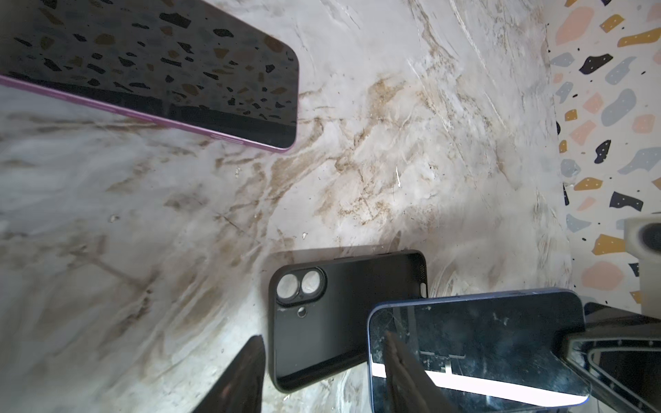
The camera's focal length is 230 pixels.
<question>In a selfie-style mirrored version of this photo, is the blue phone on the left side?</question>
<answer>yes</answer>
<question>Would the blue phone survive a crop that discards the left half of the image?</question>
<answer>yes</answer>
